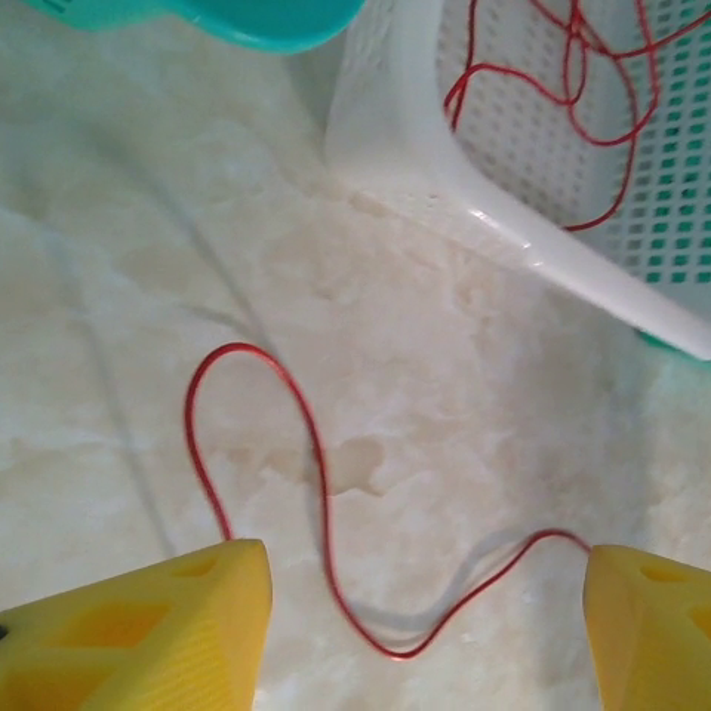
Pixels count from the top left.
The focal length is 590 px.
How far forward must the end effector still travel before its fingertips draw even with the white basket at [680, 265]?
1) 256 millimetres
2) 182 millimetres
1
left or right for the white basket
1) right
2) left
1
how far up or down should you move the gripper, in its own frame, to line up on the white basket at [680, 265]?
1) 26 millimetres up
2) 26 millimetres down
2
